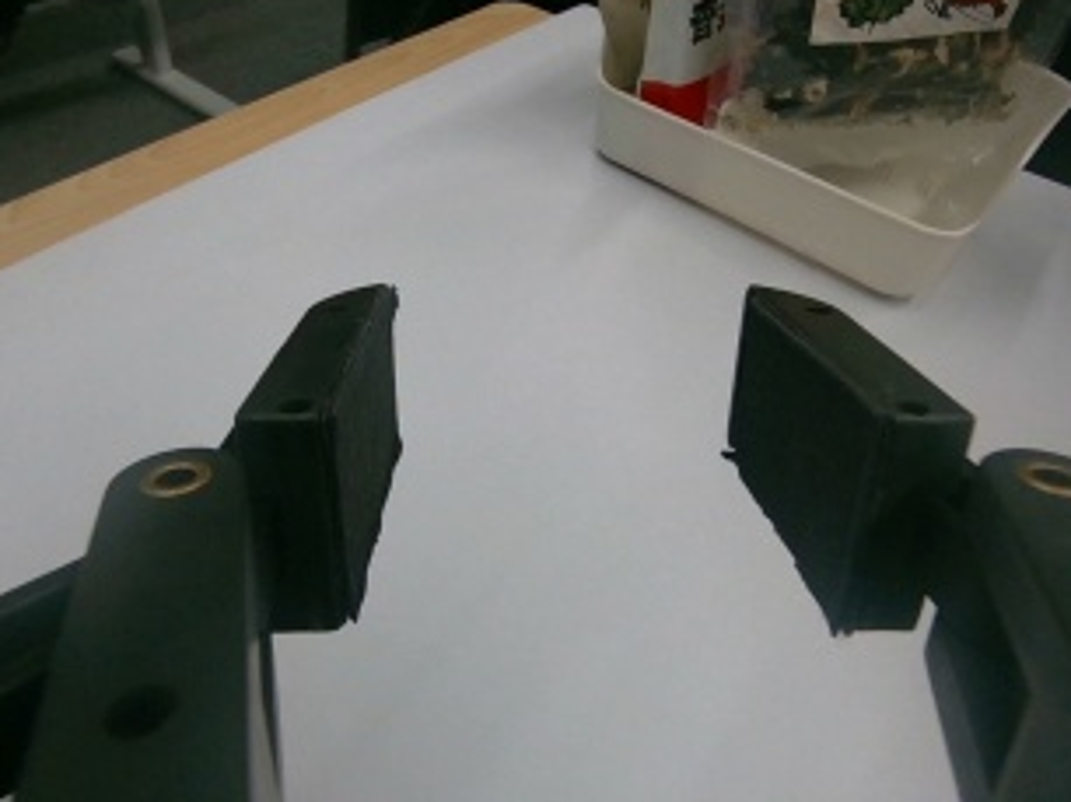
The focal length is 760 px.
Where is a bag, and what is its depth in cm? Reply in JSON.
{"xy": [845, 29], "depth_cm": 39.7}
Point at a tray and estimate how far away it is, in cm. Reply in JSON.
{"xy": [827, 215], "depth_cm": 39.6}
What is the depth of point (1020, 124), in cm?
42.7
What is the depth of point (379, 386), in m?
0.102
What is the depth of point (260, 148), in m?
0.461
